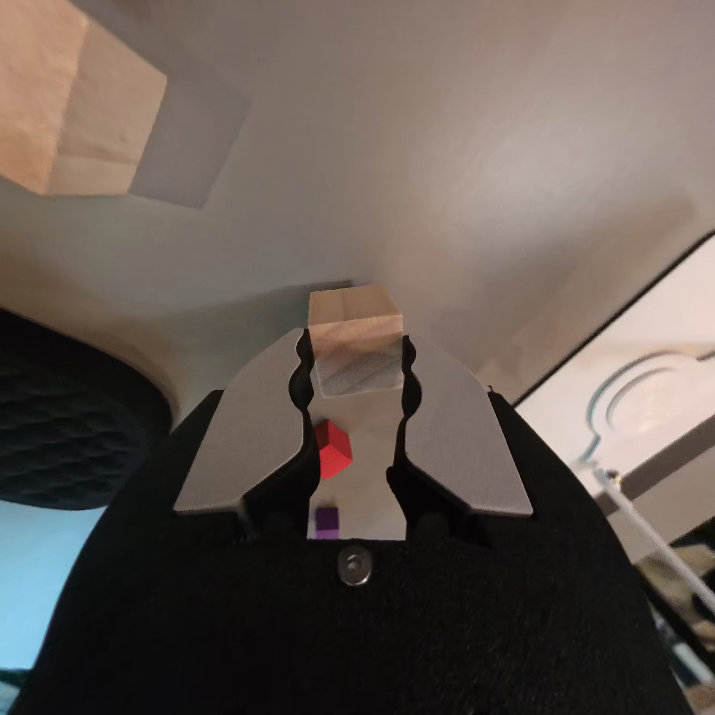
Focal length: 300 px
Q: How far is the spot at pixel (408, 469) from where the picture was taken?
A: 2.7 in
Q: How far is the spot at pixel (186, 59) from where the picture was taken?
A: 4.7 in
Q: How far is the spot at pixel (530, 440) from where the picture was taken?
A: 3.0 in
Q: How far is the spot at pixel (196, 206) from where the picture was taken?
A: 5.7 in
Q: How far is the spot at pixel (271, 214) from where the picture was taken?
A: 5.9 in
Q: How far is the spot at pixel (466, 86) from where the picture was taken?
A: 5.3 in
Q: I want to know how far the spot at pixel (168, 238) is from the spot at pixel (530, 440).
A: 6.9 in
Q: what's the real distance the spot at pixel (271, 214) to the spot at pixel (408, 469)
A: 5.4 in
